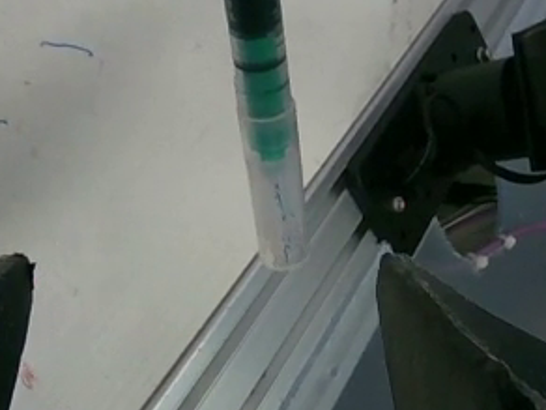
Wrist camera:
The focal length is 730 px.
Give me the depth of the surface at (58,111). Tell me briefly.
About 0.290 metres.
How far into the scene is the surface at (101,14), counting from the camera? Answer in a sentence.
The camera is 0.308 metres from the surface at (101,14).
Can you tell me which is farther away, the surface at (126,253) or the surface at (354,188)? Answer in a sentence.
I think the surface at (354,188).
Distance of the surface at (133,337) from the lens? Tell me briefly.
Depth: 0.307 metres.
Estimate the distance from the camera to the surface at (240,332). Tell me briefly.
0.349 metres or so.
